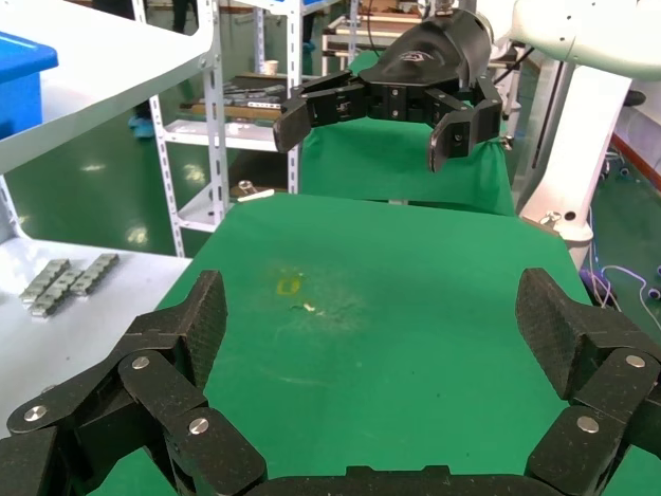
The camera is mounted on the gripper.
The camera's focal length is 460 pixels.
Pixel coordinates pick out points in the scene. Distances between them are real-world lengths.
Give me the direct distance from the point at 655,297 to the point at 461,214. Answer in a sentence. My estimate is 175.2 centimetres.
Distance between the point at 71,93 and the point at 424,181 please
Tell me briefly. Estimated: 105.2 centimetres.
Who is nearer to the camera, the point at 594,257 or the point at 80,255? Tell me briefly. Looks like the point at 80,255.
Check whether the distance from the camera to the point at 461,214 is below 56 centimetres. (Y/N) N.
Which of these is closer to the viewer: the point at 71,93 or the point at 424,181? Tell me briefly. Going with the point at 71,93.
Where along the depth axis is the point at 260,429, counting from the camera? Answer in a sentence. The point at 260,429 sits about 45.4 centimetres away.
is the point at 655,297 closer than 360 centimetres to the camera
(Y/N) Y.
